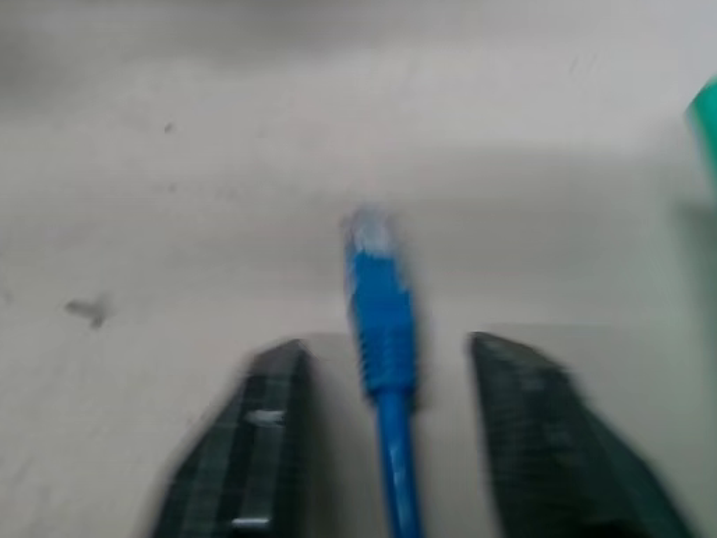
Let me know the depth of the surface at x=421, y=95. Give it in millimeters. -> 147 mm.
What's the depth of the surface at x=398, y=120 in this frame? Give it in millimeters. -> 141 mm.
Work out whether the surface at x=412, y=223 or the surface at x=614, y=439 is the more distant one. -> The surface at x=412, y=223.
How far off is the surface at x=394, y=42 from whoever took this picture? Give it in millimeters. -> 157 mm.
How much distance separates the camera from the surface at x=401, y=102? Give it in millimeters. -> 144 mm.
Checking: how far is the surface at x=17, y=425 from my camera right now? Give it in millimeters. -> 91 mm.
The surface at x=614, y=439 and the surface at x=421, y=95: distance? Give it in millimeters. -> 104 mm.
